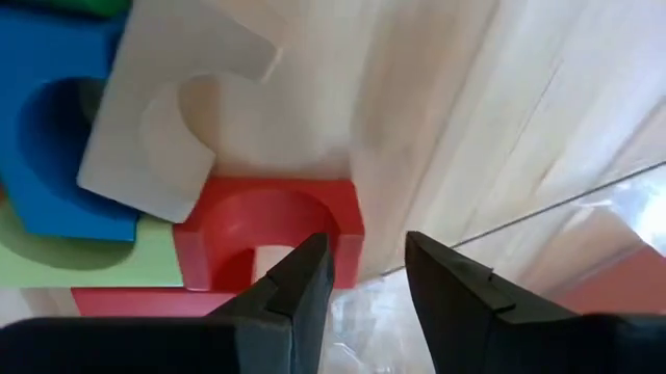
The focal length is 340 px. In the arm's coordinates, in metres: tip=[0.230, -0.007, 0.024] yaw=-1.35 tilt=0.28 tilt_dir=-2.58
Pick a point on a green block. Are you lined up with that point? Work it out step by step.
Green block: pixel (45, 261)
Where the gripper would land: (363, 219)
Gap right in the picture ≈ -0.102 m
Gap up in the picture ≈ 0.000 m
Picture right, in the arm's axes = (cos(yaw), sin(yaw)) = (cos(-1.35), sin(-1.35)) = (0.219, -0.976)
Picture up, in the arm's axes = (-sin(yaw), cos(yaw)) = (0.976, 0.219)
Move = gap right × picture right + gap up × picture up = -0.102 × (0.219, -0.976) + 0.000 × (0.976, 0.219) = (-0.022, 0.100) m
Target = tip + move = (0.230, -0.007) + (-0.022, 0.100) = (0.208, 0.093) m
Distance to move = √((-0.022)² + 0.100²) = 0.102 m
Lined up (within 0.02 m)? 0.102 ≥ 0.02, so no
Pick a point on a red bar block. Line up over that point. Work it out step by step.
Red bar block: pixel (253, 213)
Where the gripper would land: (363, 219)
Gap right in the picture ≈ -0.040 m
Gap up in the picture ≈ -0.002 m
Picture right, in the arm's axes = (cos(yaw), sin(yaw)) = (cos(-1.35), sin(-1.35)) = (0.219, -0.976)
Picture up, in the arm's axes = (-sin(yaw), cos(yaw)) = (0.976, 0.219)
Move = gap right × picture right + gap up × picture up = -0.040 × (0.219, -0.976) + (-0.002) × (0.976, 0.219) = (-0.011, 0.039) m
Target = tip + move = (0.230, -0.007) + (-0.011, 0.039) = (0.219, 0.032) m
Distance to move = √((-0.011)² + 0.039²) = 0.041 m
Already lined up (within 0.02 m)? 0.041 ≥ 0.02, so no
